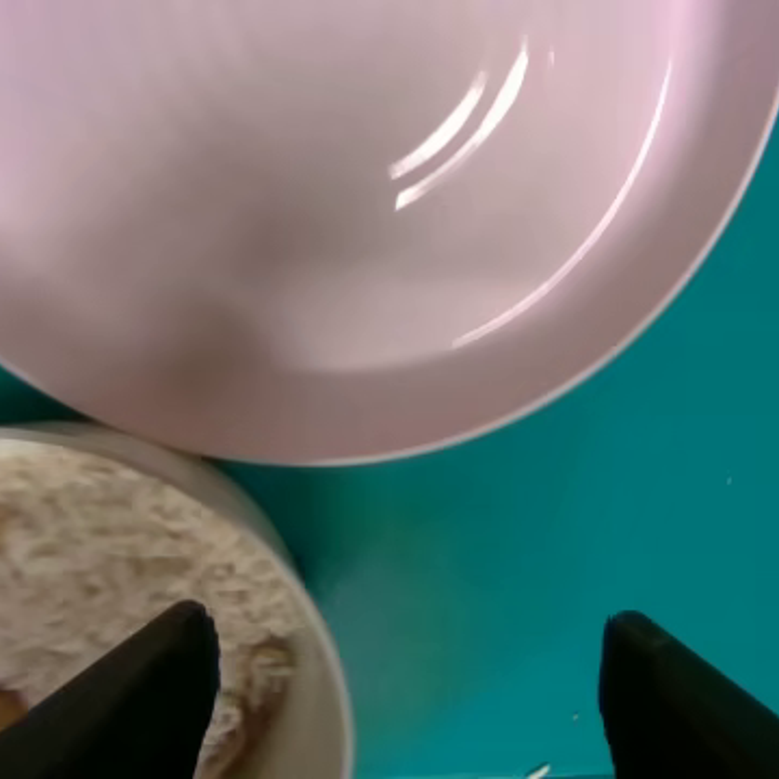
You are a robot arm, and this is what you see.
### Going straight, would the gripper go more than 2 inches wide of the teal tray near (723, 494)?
yes

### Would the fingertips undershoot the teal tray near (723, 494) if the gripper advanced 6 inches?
no

